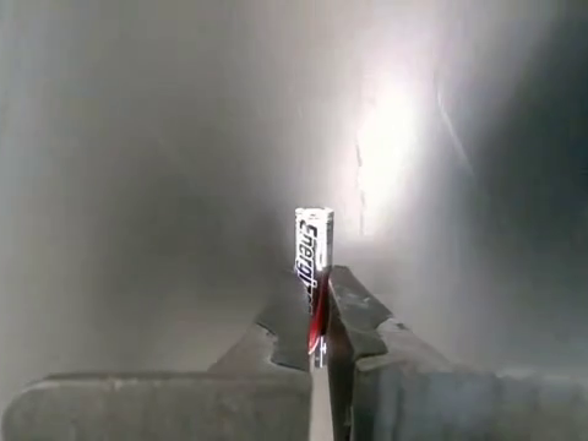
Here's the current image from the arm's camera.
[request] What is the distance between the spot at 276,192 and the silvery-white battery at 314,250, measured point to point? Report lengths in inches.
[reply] 2.0
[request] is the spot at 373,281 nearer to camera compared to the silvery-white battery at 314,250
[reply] nope
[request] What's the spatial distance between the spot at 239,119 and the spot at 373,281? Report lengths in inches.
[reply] 3.1
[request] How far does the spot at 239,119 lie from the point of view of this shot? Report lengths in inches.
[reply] 5.7
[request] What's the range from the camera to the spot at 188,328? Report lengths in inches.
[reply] 5.7
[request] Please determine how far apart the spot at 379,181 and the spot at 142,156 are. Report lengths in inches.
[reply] 3.4
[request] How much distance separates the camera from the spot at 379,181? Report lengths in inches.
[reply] 5.9
